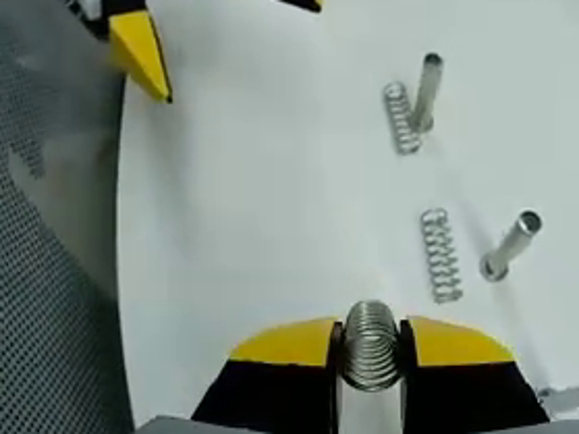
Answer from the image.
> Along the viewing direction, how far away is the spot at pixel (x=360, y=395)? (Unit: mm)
205 mm.
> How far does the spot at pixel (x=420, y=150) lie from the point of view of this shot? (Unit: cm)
27.0 cm, roughly.
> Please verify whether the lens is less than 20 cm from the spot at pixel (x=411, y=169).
No
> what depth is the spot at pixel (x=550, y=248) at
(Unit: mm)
I'd estimate 226 mm.
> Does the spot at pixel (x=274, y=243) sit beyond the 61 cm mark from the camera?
No
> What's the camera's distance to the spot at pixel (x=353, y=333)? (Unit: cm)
About 12.4 cm from the camera.
